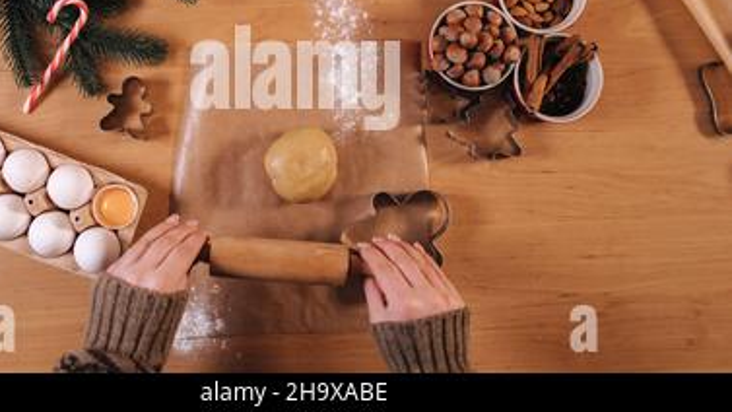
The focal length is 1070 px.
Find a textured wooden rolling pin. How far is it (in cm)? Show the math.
Position in the image: (280, 259)
Endpoints: (200, 255), (360, 265)
Size in pixels = sqrt((360 - 200)^2 + (265 - 255)^2) = 160 px
Real size ≈ 14.8 cm
Distance = focal length * real size / size in pixels = 1070 * 14.8 / 160 = 99.0 cm
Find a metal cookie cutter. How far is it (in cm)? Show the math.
Position in the image: (404, 220)
Endpoints: (342, 234), (451, 216)
Size in pixels = sqrt((451 - 342)^2 + (234 - 216)^2) = 110 px
Real size ≈ 10.9 cm
Distance = focal length * real size / size in pixels = 1070 * 10.9 / 110 = 106.0 cm
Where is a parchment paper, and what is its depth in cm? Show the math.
Position in the image: (261, 212)
Endpoints: (179, 333), (416, 45)
Size in pixels = sqrt((416 - 179)^2 + (333 - 45)^2) = 373 px
Real size ≈ 37.4 cm
Distance = focal length * real size / size in pixels = 1070 * 37.4 / 373 = 107.3 cm
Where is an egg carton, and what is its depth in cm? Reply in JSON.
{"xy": [10, 148], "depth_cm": 105.8}
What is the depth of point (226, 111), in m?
1.088
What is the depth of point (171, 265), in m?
0.972
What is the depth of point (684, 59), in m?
1.099
